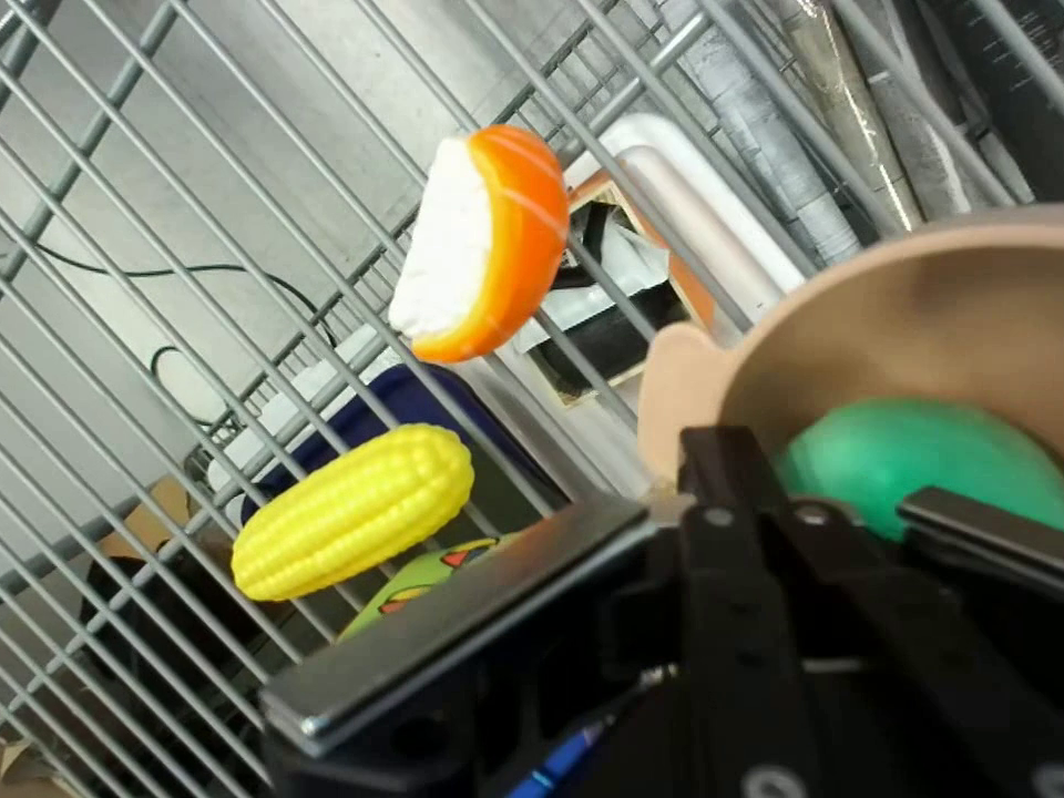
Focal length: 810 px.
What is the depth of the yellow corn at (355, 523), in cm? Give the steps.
Actual size ~ 3.0 cm
Edges: (324, 467), (377, 563)
Size in pixels = sqrt((377 - 324)**2 + (563 - 467)**2) = 110 px
Distance from the camera = focal length * actual size / size in pixels = 810 * 3.0 / 110 = 22.1 cm
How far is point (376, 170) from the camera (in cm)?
100.5
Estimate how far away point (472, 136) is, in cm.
17.6
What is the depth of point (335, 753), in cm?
8.0
